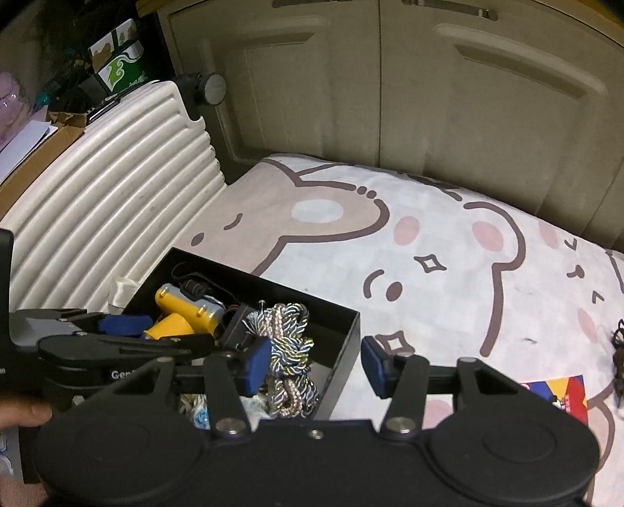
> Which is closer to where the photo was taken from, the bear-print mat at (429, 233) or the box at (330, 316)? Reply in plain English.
Closer: the box
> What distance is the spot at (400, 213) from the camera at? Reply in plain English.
34.3 cm or so.
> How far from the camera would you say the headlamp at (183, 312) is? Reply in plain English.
23.9 cm, roughly.
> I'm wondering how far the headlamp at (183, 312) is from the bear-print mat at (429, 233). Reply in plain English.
Approximately 27.6 cm.
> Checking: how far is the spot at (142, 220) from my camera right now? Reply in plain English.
31.5 cm.
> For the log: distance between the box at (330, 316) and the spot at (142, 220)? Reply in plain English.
My estimate is 26.9 cm.
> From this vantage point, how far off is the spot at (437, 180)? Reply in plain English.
I'd estimate 37.5 cm.
